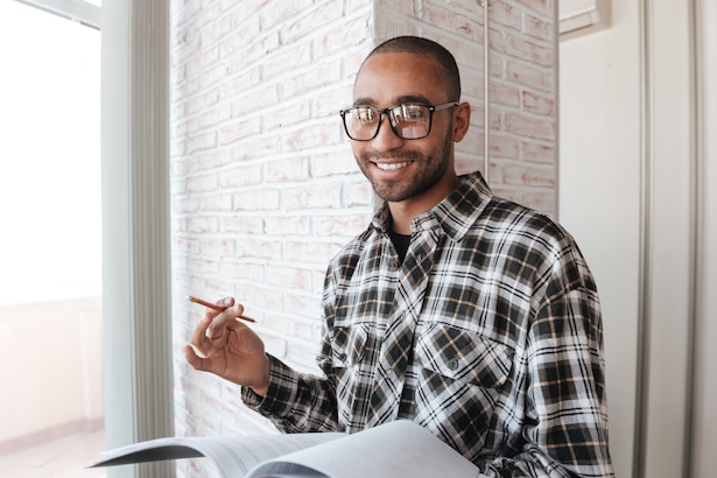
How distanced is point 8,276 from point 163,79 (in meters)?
0.88

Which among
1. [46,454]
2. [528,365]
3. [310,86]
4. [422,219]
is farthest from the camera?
[46,454]

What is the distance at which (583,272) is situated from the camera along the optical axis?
0.71 m

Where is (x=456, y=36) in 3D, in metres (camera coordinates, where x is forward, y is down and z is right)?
(1.31, -0.53, 0.26)

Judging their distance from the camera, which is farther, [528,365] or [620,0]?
[620,0]

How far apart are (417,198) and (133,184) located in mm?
1346

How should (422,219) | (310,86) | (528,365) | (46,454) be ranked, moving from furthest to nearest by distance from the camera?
(46,454), (310,86), (422,219), (528,365)

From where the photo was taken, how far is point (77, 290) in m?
1.75

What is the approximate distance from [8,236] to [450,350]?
145 centimetres

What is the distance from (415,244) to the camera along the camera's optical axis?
827mm

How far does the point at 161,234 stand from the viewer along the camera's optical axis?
1.90 meters

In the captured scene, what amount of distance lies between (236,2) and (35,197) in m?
0.91

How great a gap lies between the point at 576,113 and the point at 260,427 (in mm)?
1798

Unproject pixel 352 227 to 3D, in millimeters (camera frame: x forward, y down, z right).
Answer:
(1216, -27, -14)

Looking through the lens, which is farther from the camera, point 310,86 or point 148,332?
point 148,332

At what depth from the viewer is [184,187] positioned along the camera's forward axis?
203 cm

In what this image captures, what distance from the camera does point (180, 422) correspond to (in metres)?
2.07

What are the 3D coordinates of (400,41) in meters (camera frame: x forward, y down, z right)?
(0.80, -0.32, 0.07)

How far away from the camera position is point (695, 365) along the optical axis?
5.97ft

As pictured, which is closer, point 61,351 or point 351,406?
point 351,406

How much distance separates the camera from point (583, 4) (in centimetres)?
198

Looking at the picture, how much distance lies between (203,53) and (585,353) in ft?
5.69

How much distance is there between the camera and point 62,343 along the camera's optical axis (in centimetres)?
167
